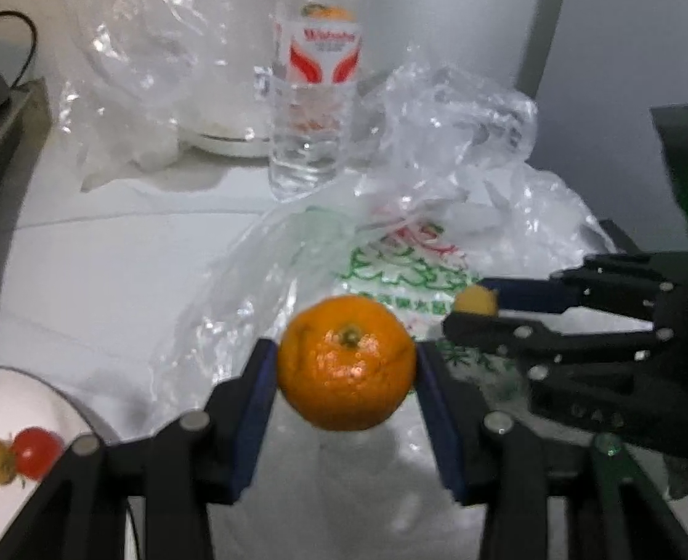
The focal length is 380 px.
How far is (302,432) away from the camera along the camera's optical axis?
7.11 inches

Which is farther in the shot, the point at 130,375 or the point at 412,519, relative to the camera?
the point at 130,375

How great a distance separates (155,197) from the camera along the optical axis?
30.3cm

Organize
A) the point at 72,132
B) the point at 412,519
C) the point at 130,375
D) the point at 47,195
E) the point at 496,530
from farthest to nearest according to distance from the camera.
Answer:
the point at 47,195
the point at 72,132
the point at 130,375
the point at 412,519
the point at 496,530

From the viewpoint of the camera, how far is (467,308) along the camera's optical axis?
0.604ft

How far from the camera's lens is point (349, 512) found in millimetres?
154

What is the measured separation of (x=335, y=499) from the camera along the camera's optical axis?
0.158 meters

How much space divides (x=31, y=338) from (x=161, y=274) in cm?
10.8

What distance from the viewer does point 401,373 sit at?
0.357 ft

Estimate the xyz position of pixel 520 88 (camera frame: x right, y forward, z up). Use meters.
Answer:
(0.455, 0.802, 0.483)

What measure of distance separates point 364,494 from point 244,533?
0.196ft

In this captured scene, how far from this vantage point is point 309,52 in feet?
0.733

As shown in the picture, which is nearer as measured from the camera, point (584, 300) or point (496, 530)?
point (496, 530)

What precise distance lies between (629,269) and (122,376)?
282mm

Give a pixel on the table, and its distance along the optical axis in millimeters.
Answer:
[101, 253], 246 millimeters

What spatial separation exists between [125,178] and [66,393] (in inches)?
9.14

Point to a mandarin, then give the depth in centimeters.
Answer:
(347, 361), 10.4 centimeters

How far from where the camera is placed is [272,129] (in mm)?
286

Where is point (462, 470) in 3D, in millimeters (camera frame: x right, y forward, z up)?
(25, 70, -40)
